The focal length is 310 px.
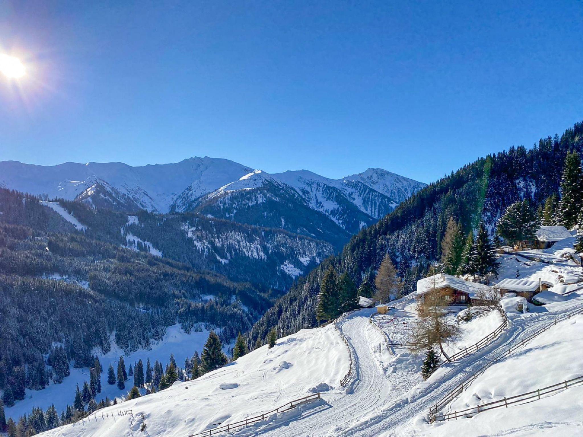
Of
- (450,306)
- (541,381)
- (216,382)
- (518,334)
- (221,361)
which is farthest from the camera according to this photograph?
(221,361)

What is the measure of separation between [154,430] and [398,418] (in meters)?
22.5

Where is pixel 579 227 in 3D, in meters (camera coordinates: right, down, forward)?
(51.90, 1.56, 55.97)

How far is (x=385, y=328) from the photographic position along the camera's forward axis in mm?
47688

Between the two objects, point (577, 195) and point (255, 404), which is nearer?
point (255, 404)

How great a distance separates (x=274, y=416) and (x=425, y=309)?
63.8 ft

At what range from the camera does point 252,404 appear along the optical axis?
2998cm

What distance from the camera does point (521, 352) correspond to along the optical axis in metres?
27.6

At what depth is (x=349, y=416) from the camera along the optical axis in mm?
24203

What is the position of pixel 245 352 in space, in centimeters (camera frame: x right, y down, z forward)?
(-1130, 3313, 7681)

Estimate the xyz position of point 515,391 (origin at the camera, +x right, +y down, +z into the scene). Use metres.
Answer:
(15.01, 11.57, 20.77)

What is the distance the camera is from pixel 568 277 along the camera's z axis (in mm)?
46875

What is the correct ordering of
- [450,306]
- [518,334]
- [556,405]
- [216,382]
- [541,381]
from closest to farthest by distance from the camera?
[556,405] → [541,381] → [518,334] → [216,382] → [450,306]

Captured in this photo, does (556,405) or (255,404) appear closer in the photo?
(556,405)

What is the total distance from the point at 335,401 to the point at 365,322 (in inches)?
1149

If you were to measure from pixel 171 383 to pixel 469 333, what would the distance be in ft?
194

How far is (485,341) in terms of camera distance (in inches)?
1293

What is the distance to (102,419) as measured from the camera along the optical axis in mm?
37250

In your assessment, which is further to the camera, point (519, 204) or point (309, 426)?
point (519, 204)

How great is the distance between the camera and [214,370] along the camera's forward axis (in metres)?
59.6

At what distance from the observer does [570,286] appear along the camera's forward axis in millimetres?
44375

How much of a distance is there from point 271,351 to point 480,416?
38864mm

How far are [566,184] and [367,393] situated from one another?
62.2m
